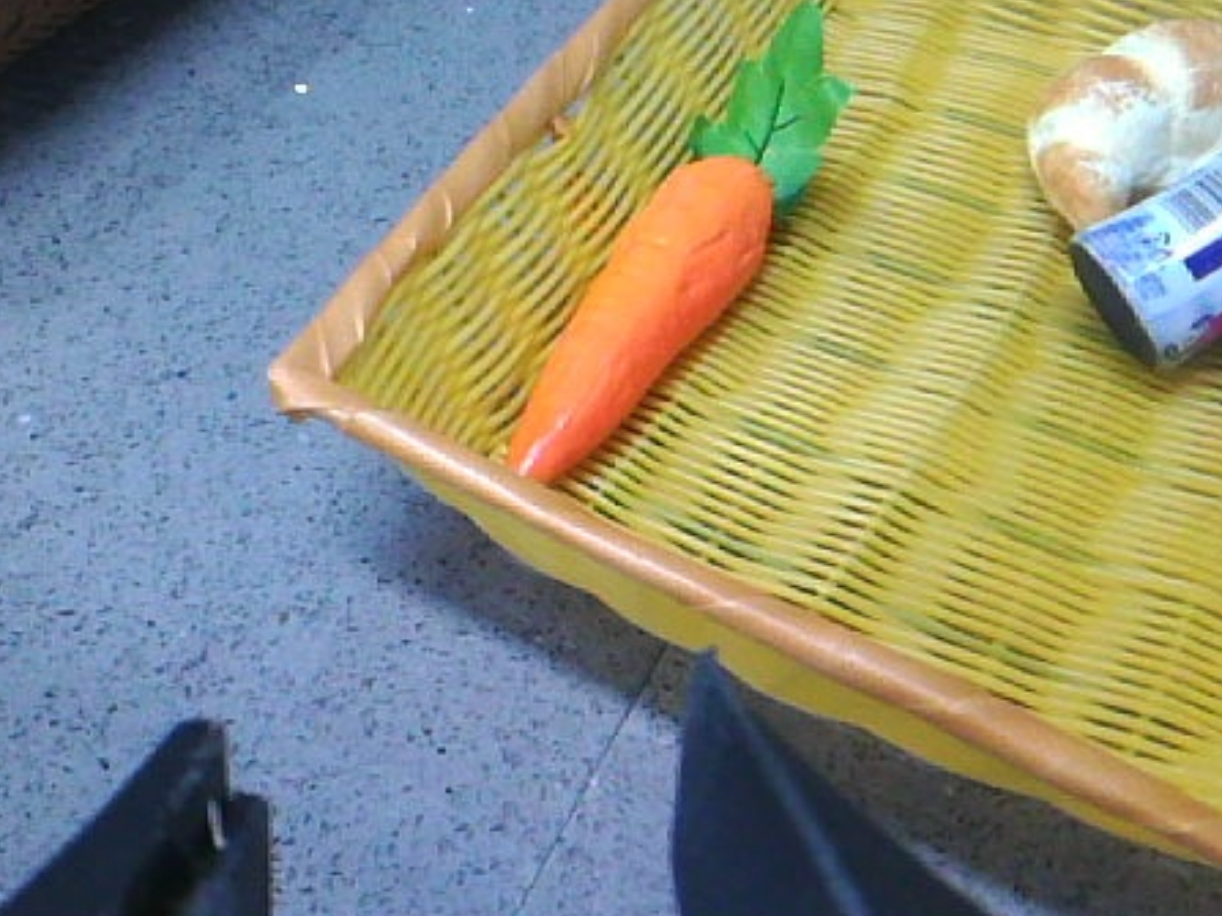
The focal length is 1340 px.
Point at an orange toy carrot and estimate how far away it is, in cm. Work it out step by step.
Location: (684, 255)
Edge pixels: (634, 216), (742, 291)
Apparent span = √((742 − 634)² + (291 − 216)²) = 131 px
True span ≈ 3.8 cm
Depth = focal length × true span / apparent span = 1340 × 3.8 / 131 = 38.9 cm
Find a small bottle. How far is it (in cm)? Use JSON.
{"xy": [1176, 269], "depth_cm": 38.0}
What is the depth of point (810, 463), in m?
0.378
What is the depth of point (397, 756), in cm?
32.8
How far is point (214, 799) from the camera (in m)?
0.096
